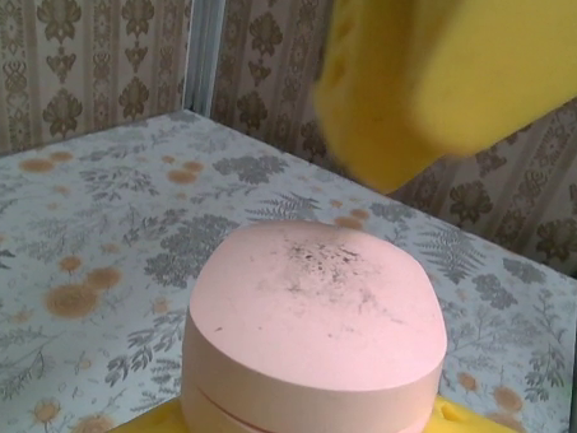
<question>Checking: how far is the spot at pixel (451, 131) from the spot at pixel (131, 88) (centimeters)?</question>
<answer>83.8</answer>
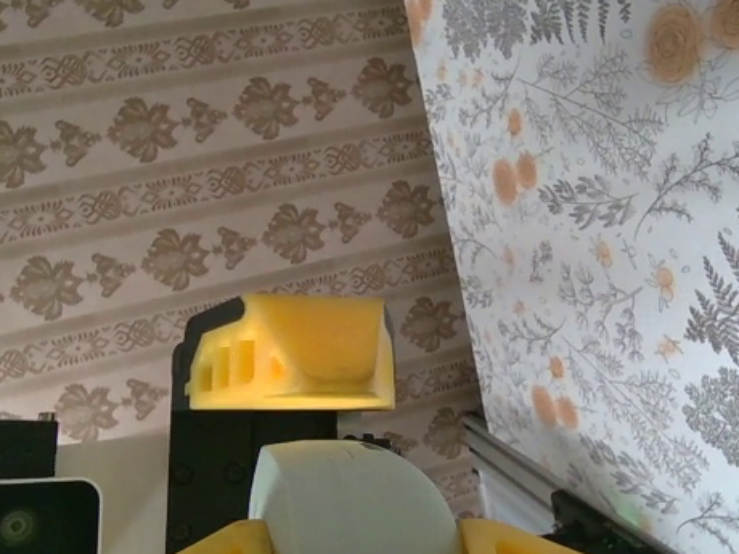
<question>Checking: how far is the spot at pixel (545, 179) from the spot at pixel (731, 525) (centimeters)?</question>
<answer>26.3</answer>
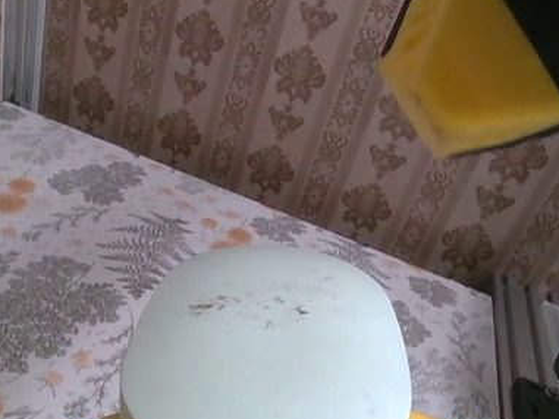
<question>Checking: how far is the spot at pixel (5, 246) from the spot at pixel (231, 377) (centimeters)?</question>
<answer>52.3</answer>
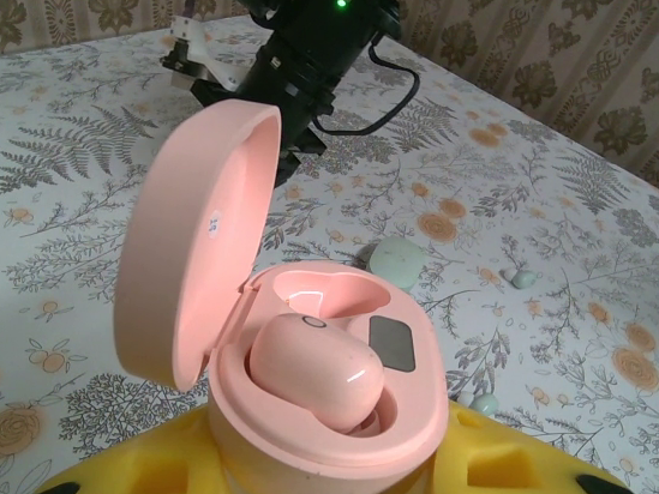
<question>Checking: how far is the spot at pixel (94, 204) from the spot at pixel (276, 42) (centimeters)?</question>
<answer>19.3</answer>
